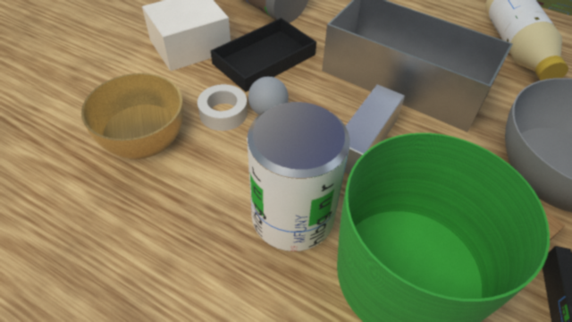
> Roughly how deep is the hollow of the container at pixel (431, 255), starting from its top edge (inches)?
about 3.8 inches
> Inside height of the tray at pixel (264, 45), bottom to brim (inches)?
about 0.7 inches
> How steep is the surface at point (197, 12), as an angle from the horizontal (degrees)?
about 0°
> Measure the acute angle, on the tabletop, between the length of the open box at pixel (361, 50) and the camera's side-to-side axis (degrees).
about 33°
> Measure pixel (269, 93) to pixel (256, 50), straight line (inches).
about 5.0 inches
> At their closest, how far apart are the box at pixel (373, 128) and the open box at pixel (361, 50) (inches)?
about 1.0 inches
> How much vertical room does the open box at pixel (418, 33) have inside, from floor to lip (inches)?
about 2.4 inches
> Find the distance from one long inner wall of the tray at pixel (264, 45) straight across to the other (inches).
about 2.4 inches
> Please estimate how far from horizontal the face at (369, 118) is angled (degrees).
about 0°
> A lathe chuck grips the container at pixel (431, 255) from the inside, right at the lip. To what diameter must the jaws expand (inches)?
about 5.0 inches
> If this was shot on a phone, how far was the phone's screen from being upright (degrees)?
about 50°
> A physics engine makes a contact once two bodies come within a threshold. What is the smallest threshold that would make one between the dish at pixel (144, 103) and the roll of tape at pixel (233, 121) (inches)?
about 0.6 inches
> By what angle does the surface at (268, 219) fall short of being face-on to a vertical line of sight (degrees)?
about 90°
